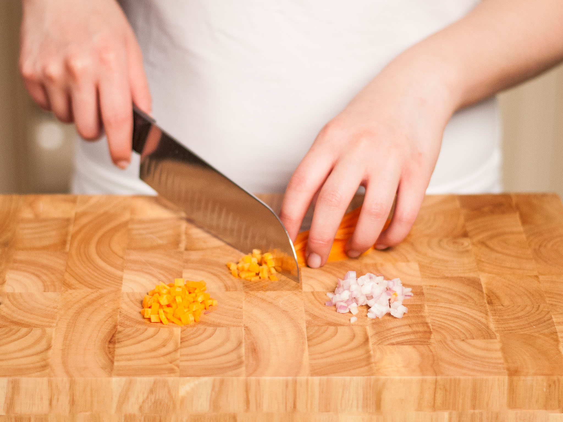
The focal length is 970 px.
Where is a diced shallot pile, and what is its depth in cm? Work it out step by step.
Pixel: (370, 296)
Opposite edges: (327, 294), (410, 297)
Apparent size = √((410 - 327)² + (297 - 294)²) = 83 px
True size ≈ 6.1 cm
Distance = focal length · true size / apparent size = 970 · 6.1 / 83 = 71.3 cm
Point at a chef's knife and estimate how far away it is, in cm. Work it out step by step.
Pixel: (209, 195)
Opposite edges: (133, 133), (298, 268)
Apparent size = √((298 - 133)² + (268 - 133)²) = 213 px
True size ≈ 17.2 cm
Distance = focal length · true size / apparent size = 970 · 17.2 / 213 = 78.3 cm
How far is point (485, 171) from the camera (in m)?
0.933
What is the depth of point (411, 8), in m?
0.863
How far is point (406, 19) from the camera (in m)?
0.865
